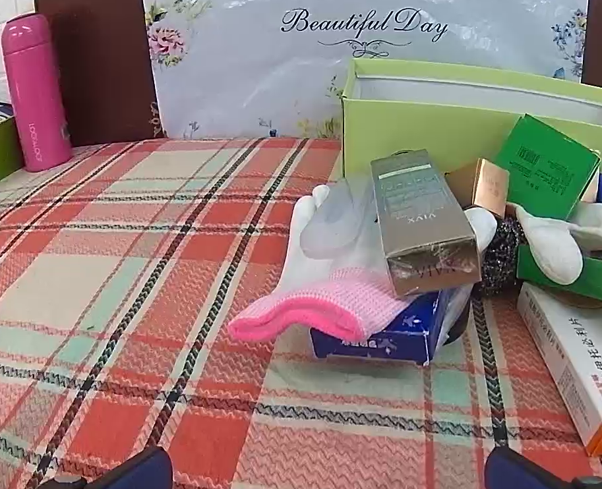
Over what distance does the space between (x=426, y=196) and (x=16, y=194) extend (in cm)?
43.0

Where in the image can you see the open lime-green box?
[500, 116]

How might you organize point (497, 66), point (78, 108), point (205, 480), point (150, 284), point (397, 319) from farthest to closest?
point (78, 108)
point (497, 66)
point (150, 284)
point (397, 319)
point (205, 480)

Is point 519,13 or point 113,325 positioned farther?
point 519,13

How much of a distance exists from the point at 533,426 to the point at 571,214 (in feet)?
0.490

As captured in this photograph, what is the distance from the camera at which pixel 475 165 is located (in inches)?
10.81

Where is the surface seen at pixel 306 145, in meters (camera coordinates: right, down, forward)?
(0.005, -0.104, 0.510)

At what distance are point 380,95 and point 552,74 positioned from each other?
0.198 m

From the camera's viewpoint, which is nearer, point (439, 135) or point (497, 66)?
point (439, 135)

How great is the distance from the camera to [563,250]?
0.761 feet

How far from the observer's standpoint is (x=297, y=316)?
195 mm

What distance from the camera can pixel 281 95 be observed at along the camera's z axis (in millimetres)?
544

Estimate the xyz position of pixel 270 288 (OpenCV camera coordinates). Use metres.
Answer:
(-0.019, 0.027, 0.299)

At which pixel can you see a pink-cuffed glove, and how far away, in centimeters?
[308, 294], 19.5 centimeters

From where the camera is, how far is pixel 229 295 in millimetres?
296

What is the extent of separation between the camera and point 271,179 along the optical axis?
431mm

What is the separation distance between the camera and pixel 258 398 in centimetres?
22.2

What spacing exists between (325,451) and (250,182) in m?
0.281

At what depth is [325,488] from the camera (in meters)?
0.175
